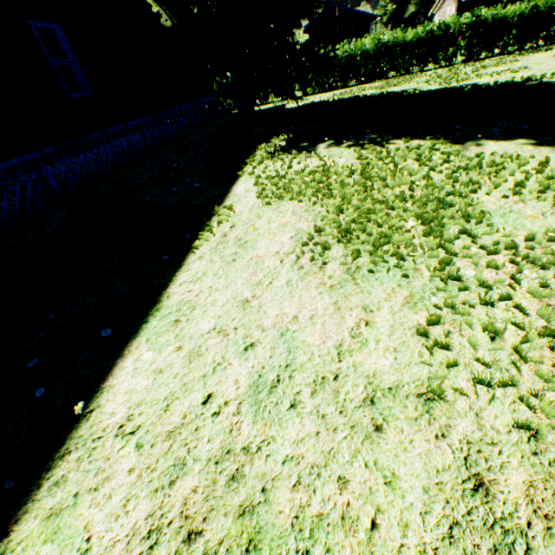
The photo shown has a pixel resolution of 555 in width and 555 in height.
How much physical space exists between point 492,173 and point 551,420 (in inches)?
134

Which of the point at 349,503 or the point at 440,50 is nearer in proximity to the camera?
the point at 349,503

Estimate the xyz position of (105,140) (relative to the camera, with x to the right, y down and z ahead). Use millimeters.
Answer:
(-5394, -4280, 8695)

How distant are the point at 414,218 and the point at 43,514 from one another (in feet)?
11.7

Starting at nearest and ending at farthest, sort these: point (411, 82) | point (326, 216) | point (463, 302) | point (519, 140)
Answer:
point (463, 302) → point (326, 216) → point (519, 140) → point (411, 82)

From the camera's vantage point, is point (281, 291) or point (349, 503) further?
point (281, 291)

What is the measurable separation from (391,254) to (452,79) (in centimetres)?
1314

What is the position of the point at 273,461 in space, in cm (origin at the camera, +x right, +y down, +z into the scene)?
(-2, 93, 141)

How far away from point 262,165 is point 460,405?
5.74m

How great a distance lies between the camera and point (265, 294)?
2486 millimetres

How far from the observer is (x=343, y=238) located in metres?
3.00

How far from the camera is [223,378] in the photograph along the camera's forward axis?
186cm

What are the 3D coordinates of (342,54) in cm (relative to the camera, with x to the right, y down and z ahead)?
(392, -1337, 1661)

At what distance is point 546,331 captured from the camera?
65.4 inches

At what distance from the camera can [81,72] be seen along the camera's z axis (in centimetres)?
790

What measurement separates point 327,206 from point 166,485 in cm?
330

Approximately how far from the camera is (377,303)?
2.15 m

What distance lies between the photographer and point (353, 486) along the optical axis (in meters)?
1.26

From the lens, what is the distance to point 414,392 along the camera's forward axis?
61.2 inches

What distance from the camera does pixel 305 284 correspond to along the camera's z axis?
98.5 inches

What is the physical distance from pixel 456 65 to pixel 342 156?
16689 millimetres

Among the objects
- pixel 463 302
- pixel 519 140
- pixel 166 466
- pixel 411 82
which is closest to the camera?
pixel 166 466

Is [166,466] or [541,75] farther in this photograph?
[541,75]
